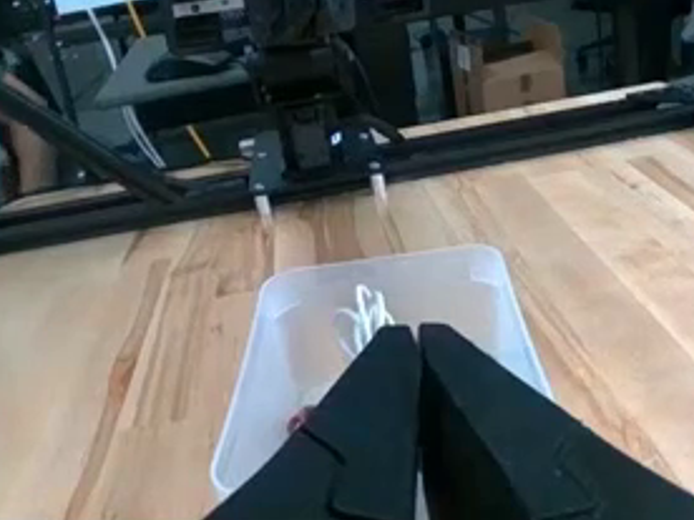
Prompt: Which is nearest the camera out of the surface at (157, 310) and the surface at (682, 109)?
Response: The surface at (157, 310).

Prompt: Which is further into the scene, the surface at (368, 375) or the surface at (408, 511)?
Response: The surface at (368, 375).

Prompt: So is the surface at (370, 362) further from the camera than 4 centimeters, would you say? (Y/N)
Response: Y.

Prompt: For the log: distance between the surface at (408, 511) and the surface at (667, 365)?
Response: 39.4 centimeters.

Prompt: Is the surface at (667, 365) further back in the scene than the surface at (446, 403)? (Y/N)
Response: Y.

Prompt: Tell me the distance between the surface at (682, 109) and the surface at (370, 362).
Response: 74.5 centimeters.

